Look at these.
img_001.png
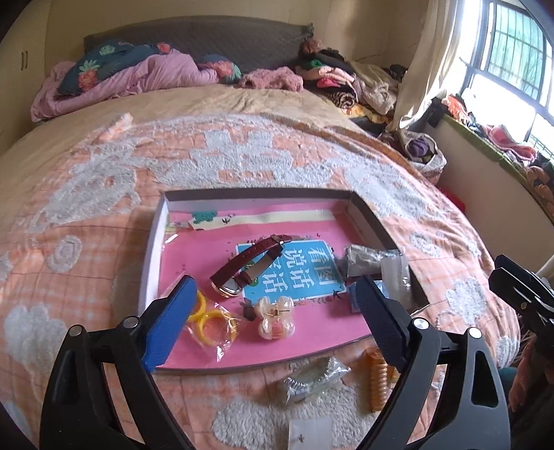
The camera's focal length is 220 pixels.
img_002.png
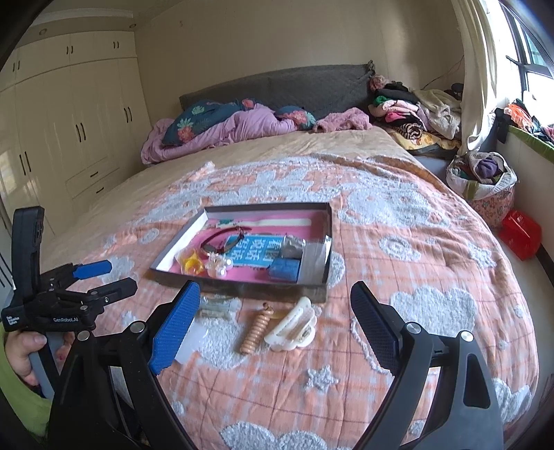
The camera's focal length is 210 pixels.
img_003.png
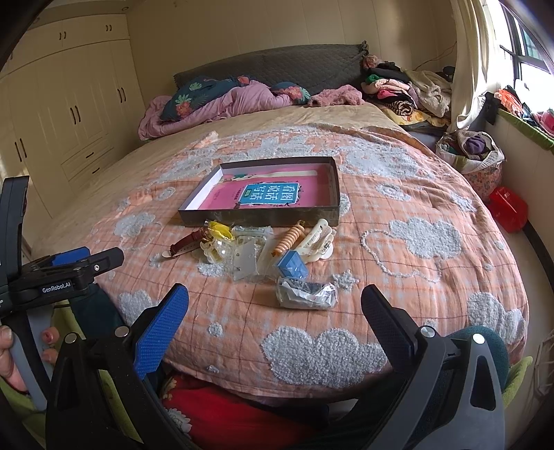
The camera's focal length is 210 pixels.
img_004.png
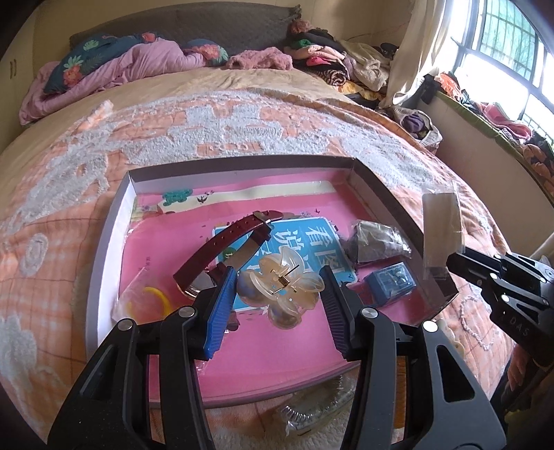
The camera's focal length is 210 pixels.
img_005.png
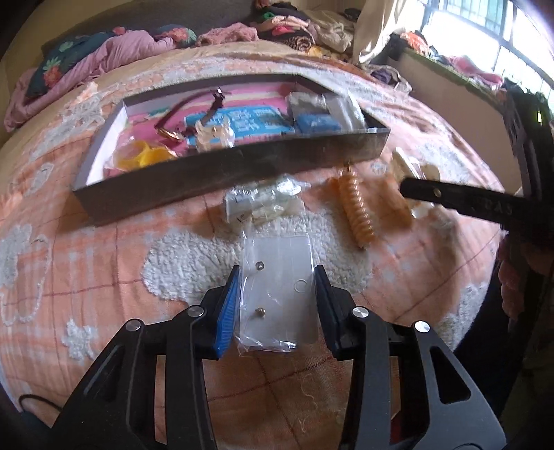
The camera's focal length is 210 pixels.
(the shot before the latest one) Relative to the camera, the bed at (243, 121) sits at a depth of 16 inches.
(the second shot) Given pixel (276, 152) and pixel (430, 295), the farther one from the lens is pixel (276, 152).
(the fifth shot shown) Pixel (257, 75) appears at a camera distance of 12 inches.
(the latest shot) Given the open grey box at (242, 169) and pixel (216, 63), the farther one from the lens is pixel (216, 63).
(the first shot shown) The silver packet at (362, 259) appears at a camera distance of 10 inches.
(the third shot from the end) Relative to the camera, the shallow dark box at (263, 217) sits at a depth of 14 inches.
